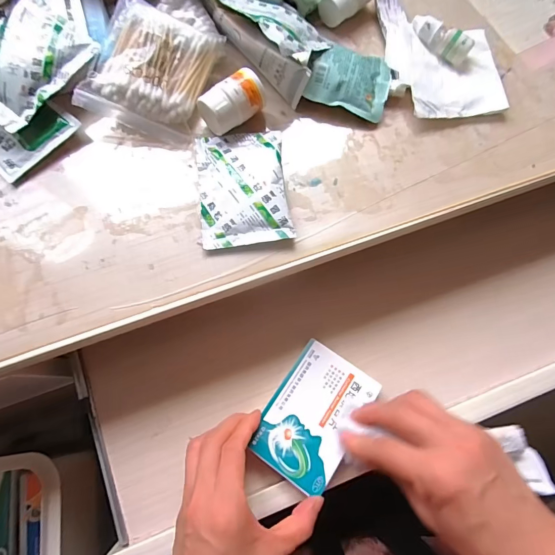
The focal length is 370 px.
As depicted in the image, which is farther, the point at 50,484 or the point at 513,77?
the point at 50,484

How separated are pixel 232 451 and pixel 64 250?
0.195 meters

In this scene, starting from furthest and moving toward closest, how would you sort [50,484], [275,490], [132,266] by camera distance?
1. [50,484]
2. [275,490]
3. [132,266]

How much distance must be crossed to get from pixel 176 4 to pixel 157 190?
165mm

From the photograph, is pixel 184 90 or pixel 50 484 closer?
pixel 184 90

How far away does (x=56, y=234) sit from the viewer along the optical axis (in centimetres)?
27.9

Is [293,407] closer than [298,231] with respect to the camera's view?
No

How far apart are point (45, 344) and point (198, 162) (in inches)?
6.87

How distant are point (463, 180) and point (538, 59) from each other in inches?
6.09

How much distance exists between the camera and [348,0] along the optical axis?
31.8 cm

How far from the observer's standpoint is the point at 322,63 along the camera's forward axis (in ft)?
0.981

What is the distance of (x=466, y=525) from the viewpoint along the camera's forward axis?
0.707ft

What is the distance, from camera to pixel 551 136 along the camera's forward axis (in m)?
0.319

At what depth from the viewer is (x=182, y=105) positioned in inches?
11.44

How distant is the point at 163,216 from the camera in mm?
283

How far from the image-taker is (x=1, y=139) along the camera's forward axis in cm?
29.2

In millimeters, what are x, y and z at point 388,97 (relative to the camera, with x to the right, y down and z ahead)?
(94, -152, 310)

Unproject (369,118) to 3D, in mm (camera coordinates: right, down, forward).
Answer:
(77, -133, 306)

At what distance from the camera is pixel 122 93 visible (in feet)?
0.926

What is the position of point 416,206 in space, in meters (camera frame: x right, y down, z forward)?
(0.111, -0.056, 0.292)

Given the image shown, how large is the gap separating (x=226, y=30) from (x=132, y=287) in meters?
0.235

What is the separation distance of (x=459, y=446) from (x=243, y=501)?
0.146 m

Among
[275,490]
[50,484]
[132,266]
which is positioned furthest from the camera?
[50,484]
